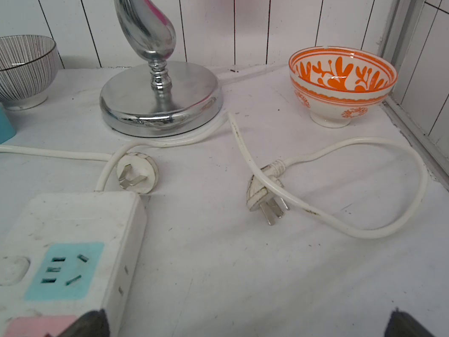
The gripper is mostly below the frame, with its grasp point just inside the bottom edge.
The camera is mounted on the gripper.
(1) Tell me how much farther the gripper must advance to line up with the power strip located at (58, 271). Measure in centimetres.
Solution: I'd say 6.4 centimetres.
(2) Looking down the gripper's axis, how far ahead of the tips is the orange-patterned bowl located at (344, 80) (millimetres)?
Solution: 289 millimetres forward.
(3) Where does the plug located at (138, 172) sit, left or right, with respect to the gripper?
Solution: Looks like left.
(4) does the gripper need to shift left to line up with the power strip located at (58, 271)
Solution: Yes
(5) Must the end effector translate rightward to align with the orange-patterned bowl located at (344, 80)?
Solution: Yes
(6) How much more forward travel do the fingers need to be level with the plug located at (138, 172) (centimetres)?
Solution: I'd say 15.4 centimetres.
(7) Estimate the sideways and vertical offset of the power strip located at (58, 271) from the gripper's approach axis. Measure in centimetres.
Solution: It's 11.5 centimetres left and 4.2 centimetres down.
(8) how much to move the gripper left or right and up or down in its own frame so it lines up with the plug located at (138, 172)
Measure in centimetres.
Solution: It's 9.6 centimetres left and 2.6 centimetres down.
